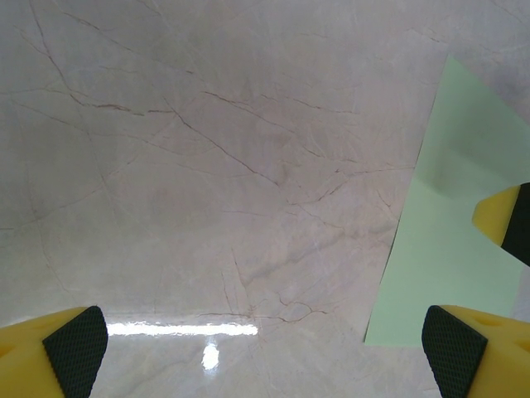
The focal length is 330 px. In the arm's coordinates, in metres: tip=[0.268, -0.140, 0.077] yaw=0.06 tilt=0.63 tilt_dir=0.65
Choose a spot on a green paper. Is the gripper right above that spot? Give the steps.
Green paper: pixel (475, 148)
Where the gripper would land: (191, 265)
Gap right in the image ≈ 0.219 m
Gap up in the image ≈ 0.054 m
Image right, in the arm's axes = (cos(yaw), sin(yaw)) = (cos(0.06), sin(0.06)) = (0.998, 0.060)
Image up, in the arm's axes = (-sin(yaw), cos(yaw)) = (-0.060, 0.998)
Move = gap right * image right + gap up * image up = 0.219 * (0.998, 0.060) + 0.054 * (-0.060, 0.998) = (0.215, 0.067) m
Goal = tip + move = (0.268, -0.140) + (0.215, 0.067) = (0.483, -0.073) m
Distance to move = sqrt(0.215^2 + 0.067^2) = 0.225 m
Lined up (within 0.02 m)? 0.225 >= 0.02, so no
